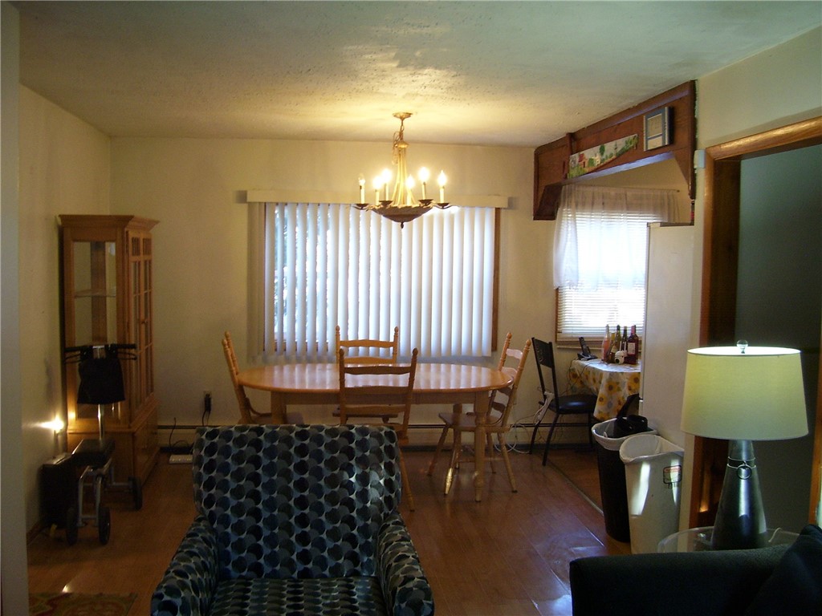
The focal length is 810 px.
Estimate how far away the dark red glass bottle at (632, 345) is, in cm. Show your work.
Endpoints: (635, 325), (629, 364)
True span ≈ 30.8 cm
Span in pixels = √((635 − 629)² + (364 − 325)²) = 39 px
Depth = focal length × true span / span in pixels = 810 × 30.8 / 39 = 639.7 cm
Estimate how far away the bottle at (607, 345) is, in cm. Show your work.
Endpoints: (607, 324), (605, 361)
True span ≈ 29.6 cm
Span in pixels = √((607 − 605)² + (361 − 324)²) = 37 px
Depth = focal length × true span / span in pixels = 810 × 29.6 / 37 = 648.0 cm
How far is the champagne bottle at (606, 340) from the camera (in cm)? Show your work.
Endpoints: (608, 323), (605, 361)
True span ≈ 30.1 cm
Span in pixels = √((608 − 605)² + (361 − 323)²) = 38 px
Depth = focal length × true span / span in pixels = 810 × 30.1 / 38 = 641.6 cm
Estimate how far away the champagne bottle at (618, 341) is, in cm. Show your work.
Endpoints: (618, 324), (618, 363)
True span ≈ 30.6 cm
Span in pixels = 363 − 324 = 39 px
Depth = focal length × true span / span in pixels = 810 × 30.6 / 39 = 635.5 cm
